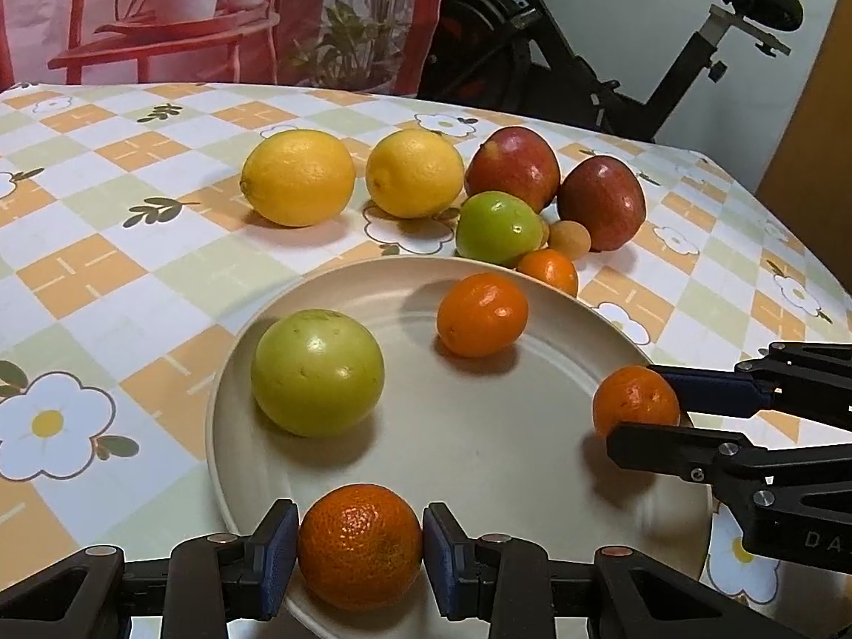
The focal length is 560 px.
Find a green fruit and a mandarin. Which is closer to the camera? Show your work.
Green fruit: pixel (316, 362), depth ~ 18.1 cm
Mandarin: pixel (357, 536), depth ~ 13.9 cm
Compare the depths: 13.9 < 18.1
Closer to the camera: mandarin
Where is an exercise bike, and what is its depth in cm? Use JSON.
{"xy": [493, 18], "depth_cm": 113.1}
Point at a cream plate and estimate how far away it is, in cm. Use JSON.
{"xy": [497, 439], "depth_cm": 22.0}
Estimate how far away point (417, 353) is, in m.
0.244
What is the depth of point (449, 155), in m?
0.307
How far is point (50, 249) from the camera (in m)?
0.271
